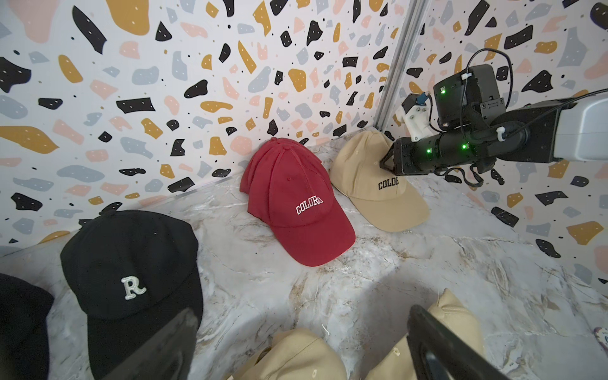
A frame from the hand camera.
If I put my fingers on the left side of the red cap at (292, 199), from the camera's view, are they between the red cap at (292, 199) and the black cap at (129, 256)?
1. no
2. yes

2

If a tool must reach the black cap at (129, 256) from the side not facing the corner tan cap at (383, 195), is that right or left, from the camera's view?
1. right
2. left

2

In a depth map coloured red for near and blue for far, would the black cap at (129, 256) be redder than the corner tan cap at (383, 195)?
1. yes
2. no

1

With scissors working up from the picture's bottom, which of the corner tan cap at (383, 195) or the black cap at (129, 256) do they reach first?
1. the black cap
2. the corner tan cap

1

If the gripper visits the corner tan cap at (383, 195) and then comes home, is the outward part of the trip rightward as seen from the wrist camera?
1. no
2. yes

2

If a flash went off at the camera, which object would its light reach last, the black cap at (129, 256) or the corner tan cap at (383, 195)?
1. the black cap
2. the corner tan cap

2

